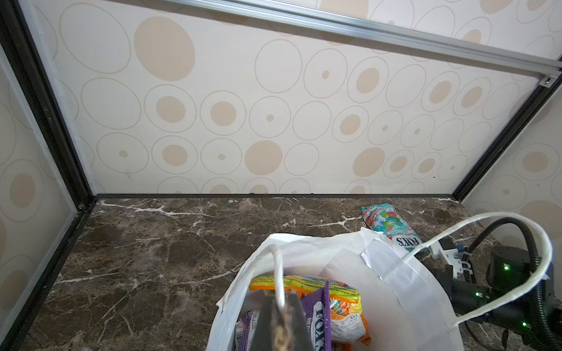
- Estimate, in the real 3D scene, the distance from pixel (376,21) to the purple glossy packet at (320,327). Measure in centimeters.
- Around 53.1 centimeters, point to point.
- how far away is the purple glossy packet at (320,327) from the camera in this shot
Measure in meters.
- It's 0.214 meters away.
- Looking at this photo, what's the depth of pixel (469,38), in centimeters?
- The camera is 54.5 centimeters from pixel (469,38).
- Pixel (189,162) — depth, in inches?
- About 23.3 inches from the camera.
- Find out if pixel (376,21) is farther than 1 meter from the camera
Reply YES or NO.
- NO
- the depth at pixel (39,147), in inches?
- 17.6 inches or so.
